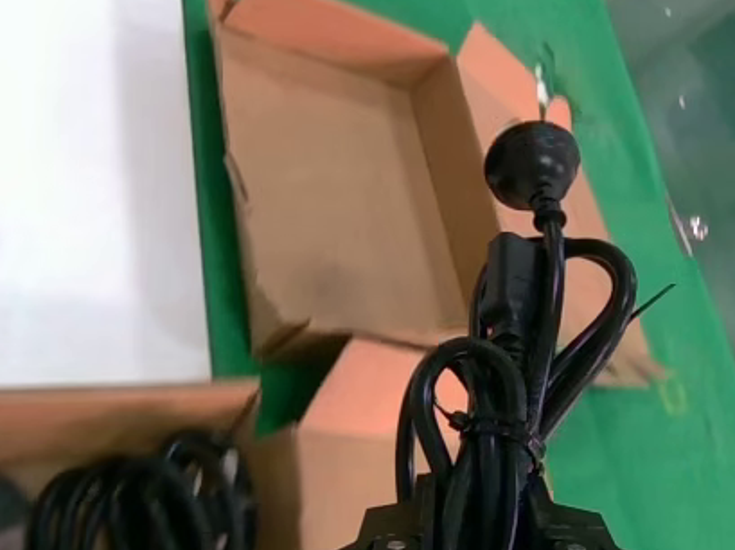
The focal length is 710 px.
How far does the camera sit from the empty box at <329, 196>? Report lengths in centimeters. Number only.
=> 47.2
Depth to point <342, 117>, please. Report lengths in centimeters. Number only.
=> 51.2
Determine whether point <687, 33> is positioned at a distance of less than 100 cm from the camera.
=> no
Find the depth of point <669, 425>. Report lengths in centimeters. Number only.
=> 60.3
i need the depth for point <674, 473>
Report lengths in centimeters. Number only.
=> 57.8
